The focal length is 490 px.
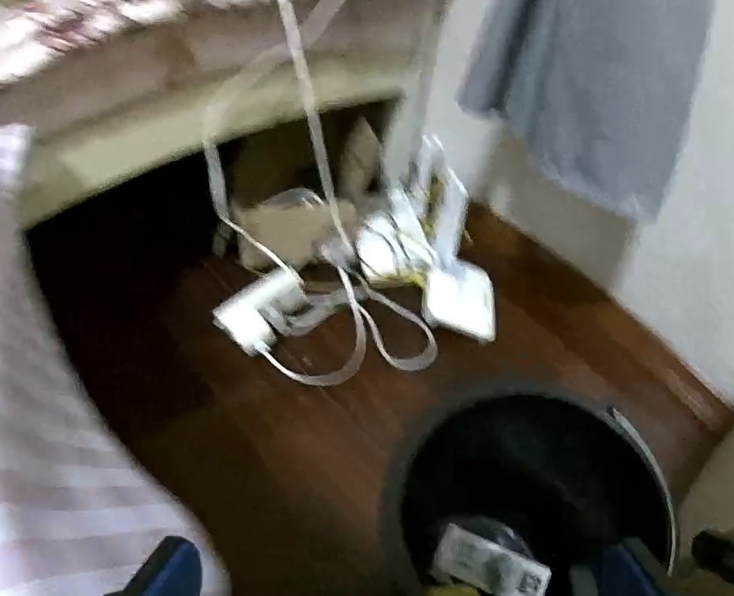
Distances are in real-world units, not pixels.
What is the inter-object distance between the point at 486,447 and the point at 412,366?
0.881 ft

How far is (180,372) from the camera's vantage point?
678 mm

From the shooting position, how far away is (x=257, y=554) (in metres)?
0.499

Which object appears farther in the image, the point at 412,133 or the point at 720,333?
the point at 412,133

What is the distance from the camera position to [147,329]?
73.3 centimetres

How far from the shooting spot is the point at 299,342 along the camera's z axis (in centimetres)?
72.9

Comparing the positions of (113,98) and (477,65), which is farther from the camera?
(477,65)

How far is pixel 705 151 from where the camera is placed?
523 millimetres

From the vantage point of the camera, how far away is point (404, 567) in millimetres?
285

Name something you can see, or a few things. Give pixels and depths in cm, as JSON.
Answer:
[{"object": "white milk carton", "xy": [492, 566], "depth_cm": 46.3}, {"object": "black round trash bin", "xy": [652, 490], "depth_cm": 33.8}, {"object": "grey hanging fabric", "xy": [588, 19], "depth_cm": 41.9}]

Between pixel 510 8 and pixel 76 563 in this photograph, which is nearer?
pixel 76 563

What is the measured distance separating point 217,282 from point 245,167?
0.240 metres

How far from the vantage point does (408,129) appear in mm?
921

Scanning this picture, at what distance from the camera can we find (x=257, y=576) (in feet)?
1.570

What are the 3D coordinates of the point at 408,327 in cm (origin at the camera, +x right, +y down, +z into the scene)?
(6.5, 4.7, 76.3)

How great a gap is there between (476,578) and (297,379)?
1.190 ft

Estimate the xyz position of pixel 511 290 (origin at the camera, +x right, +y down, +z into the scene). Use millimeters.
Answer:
(253, -19, 842)

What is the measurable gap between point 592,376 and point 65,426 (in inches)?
28.95
